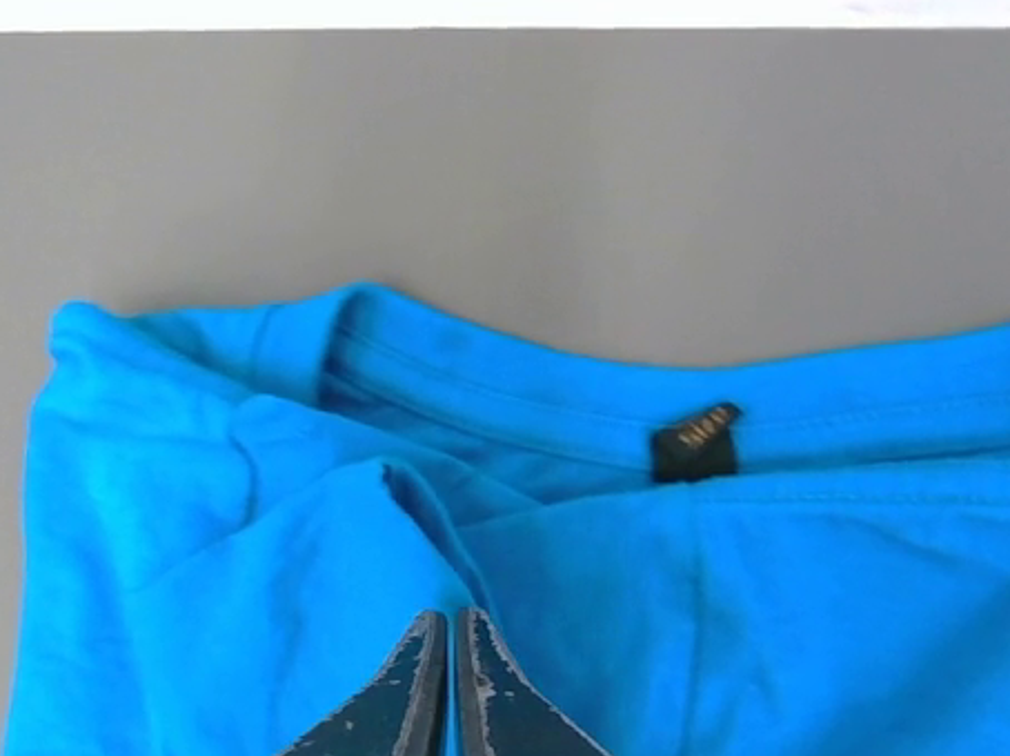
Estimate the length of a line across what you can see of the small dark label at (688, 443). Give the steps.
True size ~ 1.6 cm
Edges: (650, 447), (732, 440)
Size in pixels = sqrt((732 - 650)**2 + (447 - 440)**2) = 82 px
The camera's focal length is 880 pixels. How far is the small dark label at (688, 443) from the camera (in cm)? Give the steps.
Distance = focal length * true size / size in pixels = 880 * 1.6 / 82 = 17.2 cm
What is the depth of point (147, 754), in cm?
18.2
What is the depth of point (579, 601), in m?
0.166
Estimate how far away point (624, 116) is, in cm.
18.6
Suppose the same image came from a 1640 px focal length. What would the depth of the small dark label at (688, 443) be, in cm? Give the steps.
Distance = focal length * true size / size in pixels = 1640 * 1.6 / 82 = 32.0 cm
